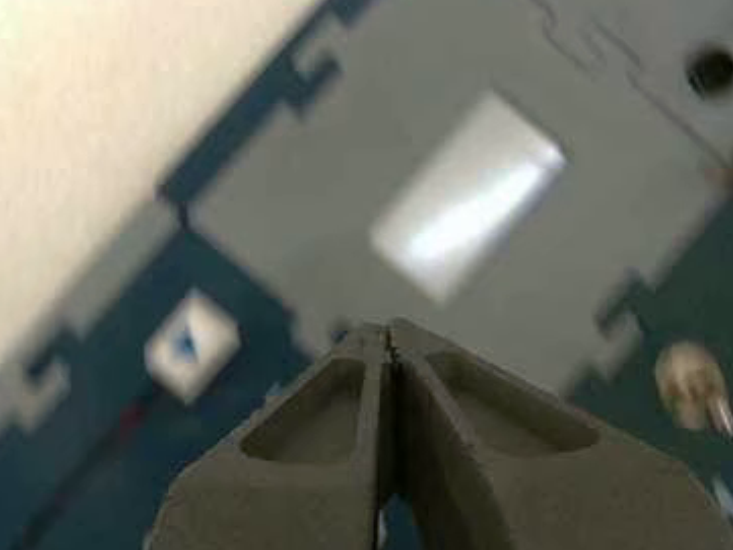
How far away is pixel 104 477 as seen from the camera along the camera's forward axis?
0.210 metres

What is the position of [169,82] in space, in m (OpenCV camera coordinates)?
(-0.068, -0.067, 0.296)

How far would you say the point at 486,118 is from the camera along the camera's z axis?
0.720ft

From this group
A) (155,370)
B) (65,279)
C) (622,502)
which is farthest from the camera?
(65,279)

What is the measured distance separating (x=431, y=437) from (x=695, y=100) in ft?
0.502

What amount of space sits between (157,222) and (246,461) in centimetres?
13.2

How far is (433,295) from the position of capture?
0.718 ft

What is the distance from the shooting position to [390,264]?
0.218 meters

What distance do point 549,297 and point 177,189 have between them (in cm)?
9.5

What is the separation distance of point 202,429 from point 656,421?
112mm

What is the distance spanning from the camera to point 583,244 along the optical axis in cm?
22.2

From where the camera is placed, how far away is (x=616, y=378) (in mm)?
223

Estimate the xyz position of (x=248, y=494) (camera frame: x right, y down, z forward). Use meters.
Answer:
(-0.011, 0.020, 0.082)

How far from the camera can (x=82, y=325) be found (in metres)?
0.209

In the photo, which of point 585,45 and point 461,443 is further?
point 585,45

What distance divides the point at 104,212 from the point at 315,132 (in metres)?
0.111

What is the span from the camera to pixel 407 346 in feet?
0.410

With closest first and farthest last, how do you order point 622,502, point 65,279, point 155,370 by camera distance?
point 622,502, point 155,370, point 65,279

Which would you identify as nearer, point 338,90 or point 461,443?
point 461,443

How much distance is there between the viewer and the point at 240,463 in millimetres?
88

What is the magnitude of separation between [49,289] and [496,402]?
22.5cm

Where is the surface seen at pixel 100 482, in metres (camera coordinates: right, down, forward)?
(-0.063, 0.049, 0.210)

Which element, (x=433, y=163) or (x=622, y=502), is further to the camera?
(x=433, y=163)
